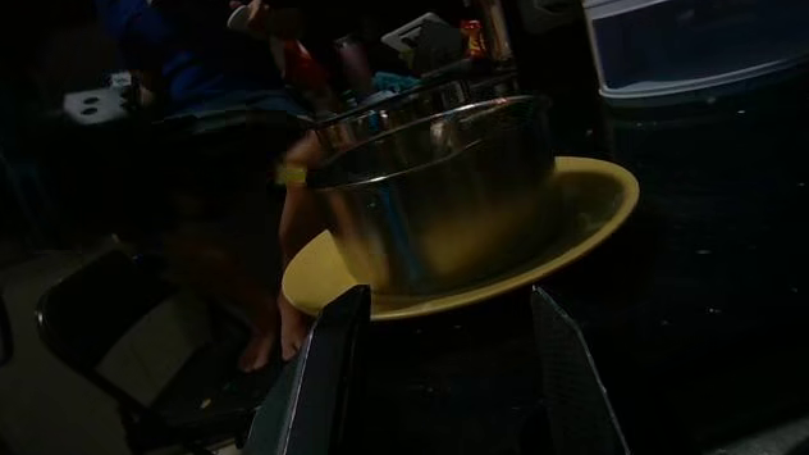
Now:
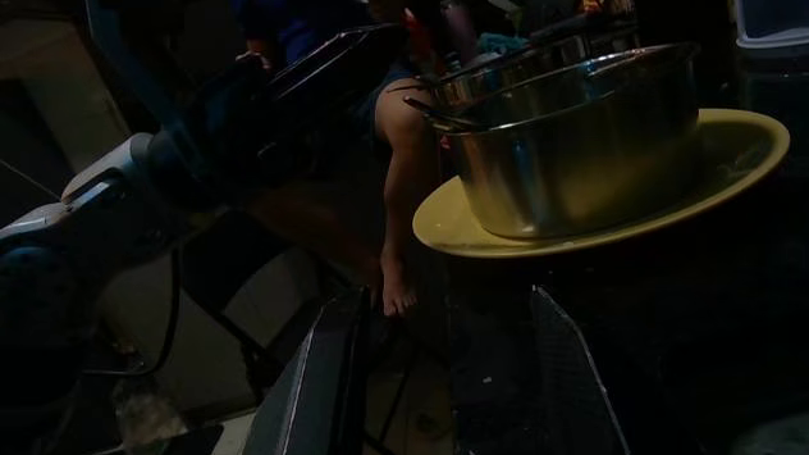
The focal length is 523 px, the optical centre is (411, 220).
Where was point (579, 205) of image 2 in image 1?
[446, 261]
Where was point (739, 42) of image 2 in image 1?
[601, 92]
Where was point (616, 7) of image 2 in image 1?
[496, 53]
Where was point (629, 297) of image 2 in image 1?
[492, 360]
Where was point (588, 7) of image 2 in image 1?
[473, 51]
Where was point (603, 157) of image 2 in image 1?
[467, 211]
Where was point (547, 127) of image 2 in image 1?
[409, 182]
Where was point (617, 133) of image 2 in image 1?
[479, 188]
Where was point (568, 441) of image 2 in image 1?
on the gripper
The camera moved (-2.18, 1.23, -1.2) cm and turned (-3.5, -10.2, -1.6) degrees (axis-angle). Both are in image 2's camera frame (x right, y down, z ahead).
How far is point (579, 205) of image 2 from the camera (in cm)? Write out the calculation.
Match in image 1: (446, 261)
Lens distortion: small
With the camera's turn undone = (446, 261) rotated by (3.5, 10.2, 1.6) degrees = (541, 232)
Shift in x = 541 - 579 = -38 px
Pixels from centre = 541 - 411 = 130 px
Depth = (focal length * move right - pixels from centre * move ahead) / shift = (523 * (-2.18) - 130 * (-1.2)) / (-38) = (-1140.14 - (-156)) / (-38) = -984.14 / (-38) = 25.9 cm
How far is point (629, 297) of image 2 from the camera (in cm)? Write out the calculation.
Match in image 1: (492, 360)
Lens distortion: small
With the camera's turn undone = (492, 360) rotated by (3.5, 10.2, 1.6) degrees = (585, 335)
Shift in x = 585 - 629 = -44 px
Pixels from centre = 585 - 411 = 174 px
Depth = (focal length * move right - pixels from centre * move ahead) / shift = (523 * (-2.18) - 174 * (-1.2)) / (-44) = (-1140.14 - (-208.8)) / (-44) = -931.34 / (-44) = 21.2 cm
